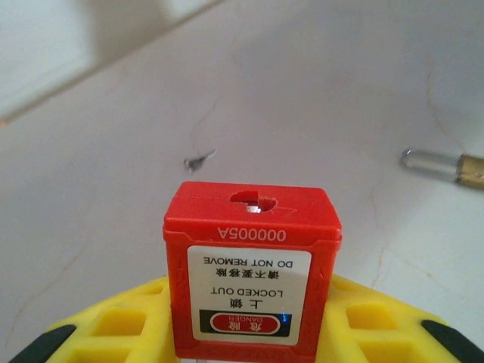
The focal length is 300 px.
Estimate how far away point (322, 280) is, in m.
0.066
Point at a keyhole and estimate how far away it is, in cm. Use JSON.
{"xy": [258, 204], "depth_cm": 7.2}
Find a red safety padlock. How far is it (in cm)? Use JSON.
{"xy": [252, 249], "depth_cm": 6.4}
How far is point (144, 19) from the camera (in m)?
0.499
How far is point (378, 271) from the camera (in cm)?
22.6
